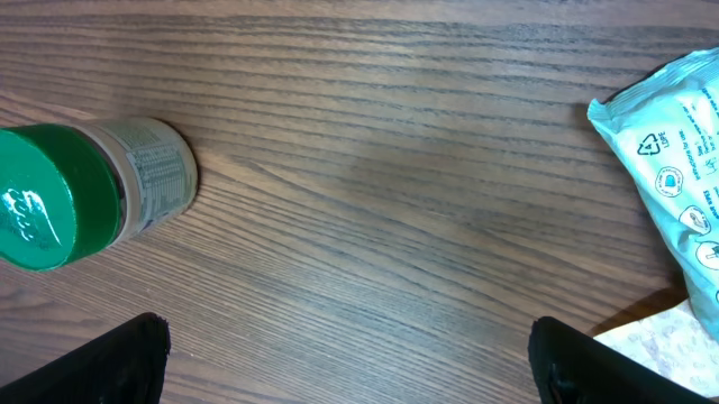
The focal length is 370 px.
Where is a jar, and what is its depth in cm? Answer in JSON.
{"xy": [98, 175], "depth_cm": 16.2}
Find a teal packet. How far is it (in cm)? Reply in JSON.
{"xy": [657, 122], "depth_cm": 14.6}
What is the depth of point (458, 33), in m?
0.175
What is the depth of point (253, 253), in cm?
23.7
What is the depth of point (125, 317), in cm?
28.2
